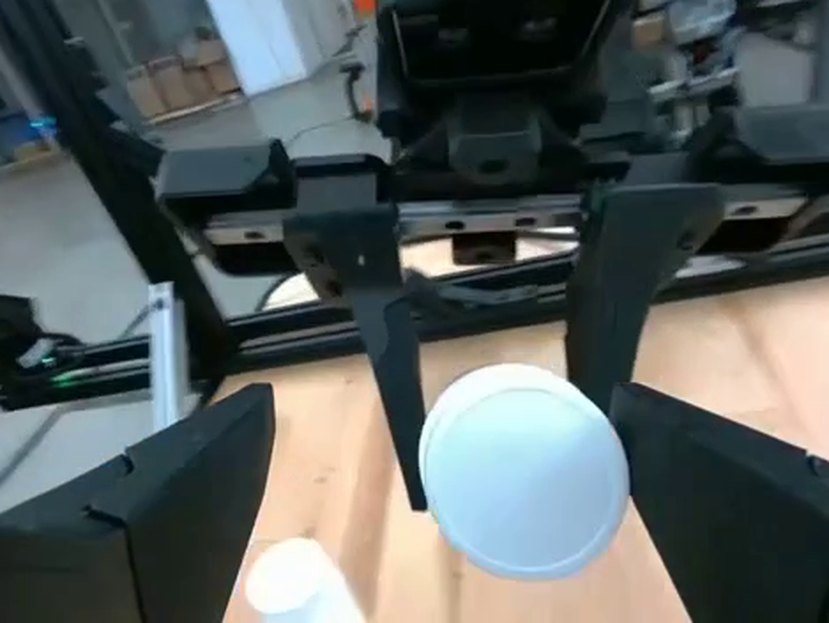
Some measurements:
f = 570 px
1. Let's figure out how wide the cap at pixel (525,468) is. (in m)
0.04 metres
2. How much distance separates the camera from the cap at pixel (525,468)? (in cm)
10 centimetres
